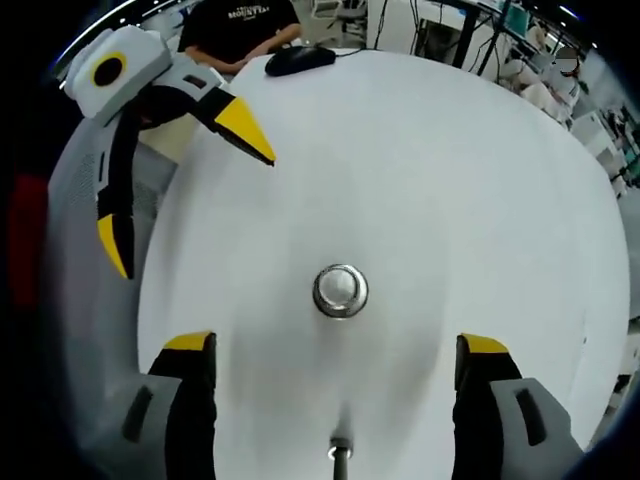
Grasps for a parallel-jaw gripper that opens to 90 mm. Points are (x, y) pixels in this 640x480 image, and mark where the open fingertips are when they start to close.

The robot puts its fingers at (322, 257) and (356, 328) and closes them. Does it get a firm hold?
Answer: Yes

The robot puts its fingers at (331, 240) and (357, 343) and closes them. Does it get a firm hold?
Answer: Yes

